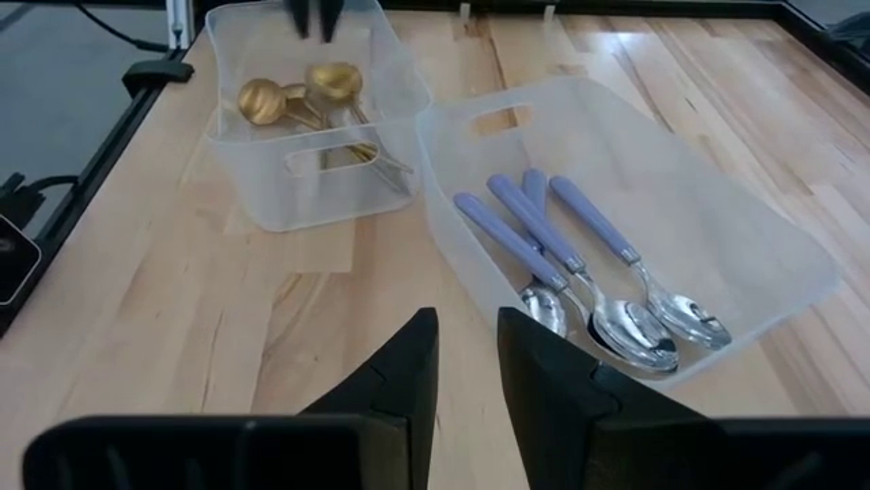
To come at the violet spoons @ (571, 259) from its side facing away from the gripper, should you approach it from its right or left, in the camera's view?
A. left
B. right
B
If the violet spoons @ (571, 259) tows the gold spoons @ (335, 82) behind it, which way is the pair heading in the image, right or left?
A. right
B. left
A
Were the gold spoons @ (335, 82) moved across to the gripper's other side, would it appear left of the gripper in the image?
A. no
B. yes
A
